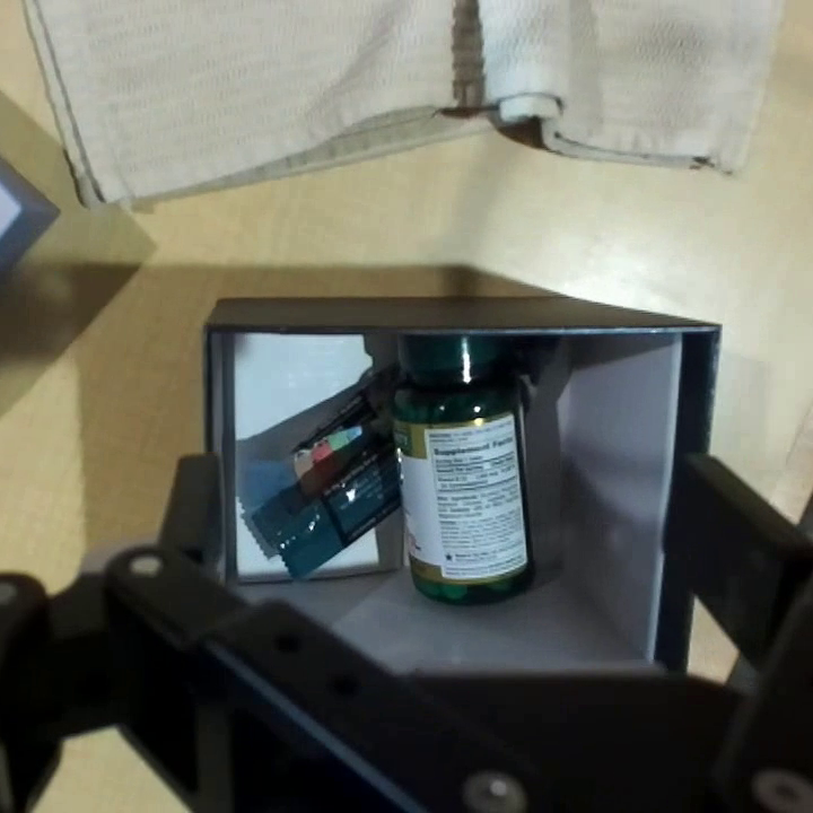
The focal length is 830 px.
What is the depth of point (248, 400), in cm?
34.8
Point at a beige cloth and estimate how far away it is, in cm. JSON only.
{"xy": [211, 92], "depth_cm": 32.0}
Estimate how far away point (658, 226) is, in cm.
35.1
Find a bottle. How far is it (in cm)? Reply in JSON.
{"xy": [456, 396], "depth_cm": 31.5}
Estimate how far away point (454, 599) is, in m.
0.329
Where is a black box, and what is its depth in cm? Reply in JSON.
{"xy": [647, 396], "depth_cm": 29.4}
